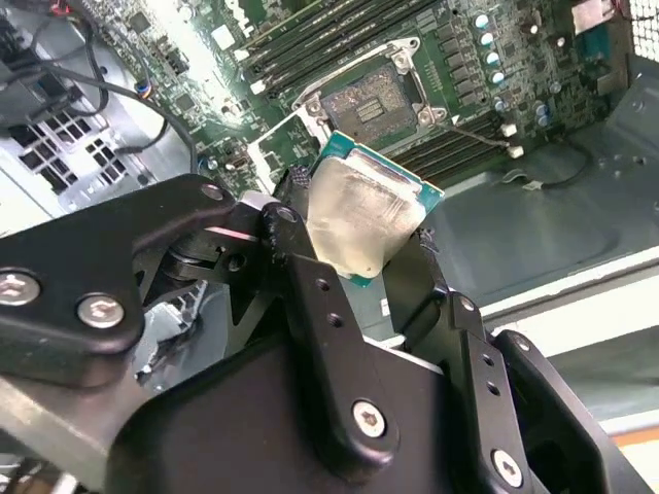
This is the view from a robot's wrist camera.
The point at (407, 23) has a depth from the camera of 11 in.
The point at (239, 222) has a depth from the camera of 4 in.
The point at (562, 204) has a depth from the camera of 11 in.
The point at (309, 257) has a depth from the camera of 4 in.
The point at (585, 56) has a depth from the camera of 11 in.
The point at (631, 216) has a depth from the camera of 9 in.
